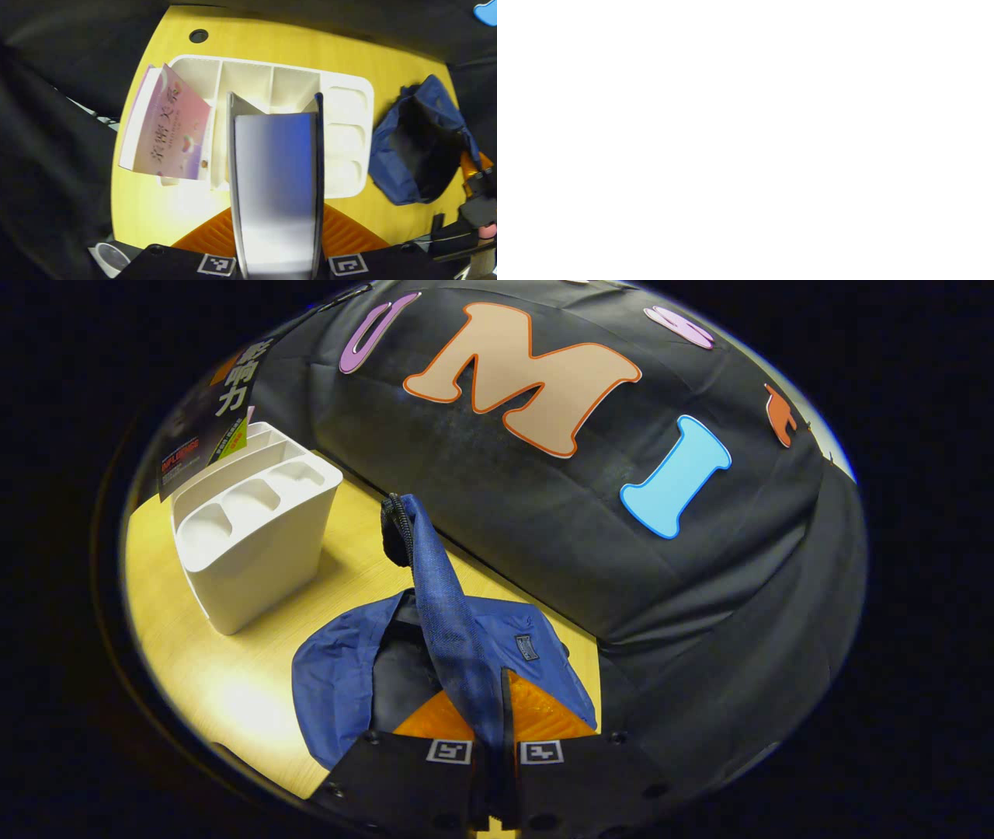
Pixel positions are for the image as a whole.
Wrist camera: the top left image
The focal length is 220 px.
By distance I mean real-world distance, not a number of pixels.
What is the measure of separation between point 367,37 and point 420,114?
0.331 metres

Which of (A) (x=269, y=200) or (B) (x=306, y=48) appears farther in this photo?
(B) (x=306, y=48)

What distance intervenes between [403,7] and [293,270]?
22.82 inches

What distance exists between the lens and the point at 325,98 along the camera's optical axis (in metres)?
0.337

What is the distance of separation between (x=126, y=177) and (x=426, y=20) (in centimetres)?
88.4

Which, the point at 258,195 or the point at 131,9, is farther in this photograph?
the point at 131,9

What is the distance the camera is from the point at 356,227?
91 millimetres

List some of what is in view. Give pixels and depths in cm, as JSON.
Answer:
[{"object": "yellow table", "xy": [166, 202], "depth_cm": 46.2}, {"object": "blue schoolbag", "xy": [420, 148], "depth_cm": 45.7}]

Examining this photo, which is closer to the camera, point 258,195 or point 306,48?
point 258,195

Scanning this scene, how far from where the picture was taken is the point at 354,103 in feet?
1.111

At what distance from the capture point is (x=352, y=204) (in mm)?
497

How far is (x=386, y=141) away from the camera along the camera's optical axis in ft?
1.667

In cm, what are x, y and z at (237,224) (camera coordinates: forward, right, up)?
(8.4, -0.6, -4.0)

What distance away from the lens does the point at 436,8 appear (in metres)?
0.260

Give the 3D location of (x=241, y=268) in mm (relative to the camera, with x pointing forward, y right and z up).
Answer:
(79, -6, -64)

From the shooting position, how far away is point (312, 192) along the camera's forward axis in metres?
0.079

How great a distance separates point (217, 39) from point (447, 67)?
0.954 m

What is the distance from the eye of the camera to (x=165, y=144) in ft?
0.932
